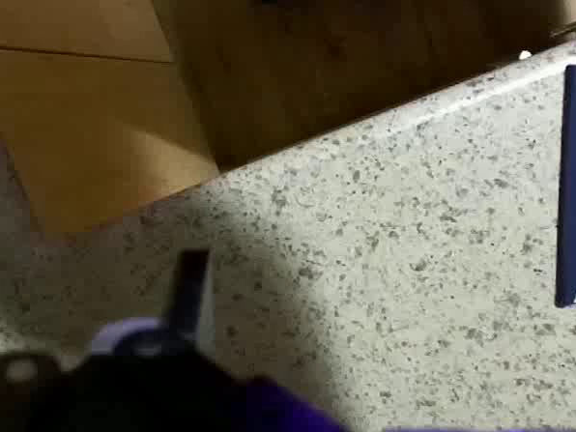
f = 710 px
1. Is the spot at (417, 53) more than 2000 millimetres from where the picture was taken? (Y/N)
N.
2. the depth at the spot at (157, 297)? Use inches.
21.4 inches.
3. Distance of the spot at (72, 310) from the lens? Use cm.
55.2 centimetres.
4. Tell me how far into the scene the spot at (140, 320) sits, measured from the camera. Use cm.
54.7 centimetres.
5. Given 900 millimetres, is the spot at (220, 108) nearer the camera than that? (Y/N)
N.
